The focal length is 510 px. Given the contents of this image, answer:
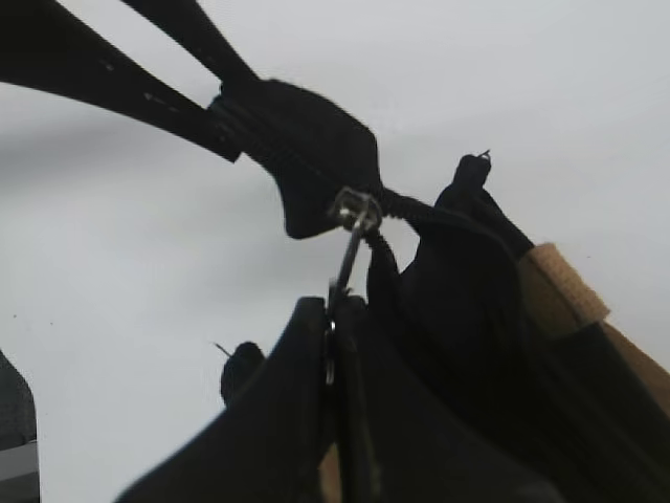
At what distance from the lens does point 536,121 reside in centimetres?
38.1

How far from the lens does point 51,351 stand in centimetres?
33.4

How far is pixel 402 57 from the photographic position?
41.6 cm

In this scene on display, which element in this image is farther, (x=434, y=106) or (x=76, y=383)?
(x=434, y=106)

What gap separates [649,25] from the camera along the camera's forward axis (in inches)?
16.14

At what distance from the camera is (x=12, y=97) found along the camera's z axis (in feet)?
1.402

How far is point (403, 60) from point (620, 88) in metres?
0.163

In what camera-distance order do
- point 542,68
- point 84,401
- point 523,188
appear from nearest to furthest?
1. point 84,401
2. point 523,188
3. point 542,68

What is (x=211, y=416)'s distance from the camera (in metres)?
0.311

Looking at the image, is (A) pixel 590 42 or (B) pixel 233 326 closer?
(B) pixel 233 326

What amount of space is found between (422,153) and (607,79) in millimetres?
154

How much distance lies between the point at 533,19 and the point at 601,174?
0.149 m

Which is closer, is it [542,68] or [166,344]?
[166,344]

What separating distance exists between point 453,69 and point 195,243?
0.785 feet

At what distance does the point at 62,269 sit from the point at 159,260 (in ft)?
0.222

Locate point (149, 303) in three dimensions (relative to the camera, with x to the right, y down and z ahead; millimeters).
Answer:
(-125, 47, 343)

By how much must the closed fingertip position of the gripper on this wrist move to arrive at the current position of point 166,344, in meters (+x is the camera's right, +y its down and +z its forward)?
(-0.108, 0.046, 0.210)

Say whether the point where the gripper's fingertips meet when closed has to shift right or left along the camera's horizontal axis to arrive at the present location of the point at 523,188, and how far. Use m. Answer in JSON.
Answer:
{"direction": "right", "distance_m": 0.131}

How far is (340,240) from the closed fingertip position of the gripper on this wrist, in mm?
232

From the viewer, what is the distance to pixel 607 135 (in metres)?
0.371

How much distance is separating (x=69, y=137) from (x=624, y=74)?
0.429m

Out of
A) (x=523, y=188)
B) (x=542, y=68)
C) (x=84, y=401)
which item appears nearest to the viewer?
(x=84, y=401)

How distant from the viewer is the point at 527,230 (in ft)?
1.134

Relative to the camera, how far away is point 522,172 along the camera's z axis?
0.364 meters

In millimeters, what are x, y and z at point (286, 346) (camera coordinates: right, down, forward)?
(-9, 21, 94)

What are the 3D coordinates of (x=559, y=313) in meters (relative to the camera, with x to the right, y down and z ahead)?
(0.065, 0.024, 0.151)

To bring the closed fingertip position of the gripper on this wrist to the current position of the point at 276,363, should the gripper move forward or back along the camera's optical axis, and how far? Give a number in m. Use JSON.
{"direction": "back", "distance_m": 0.032}
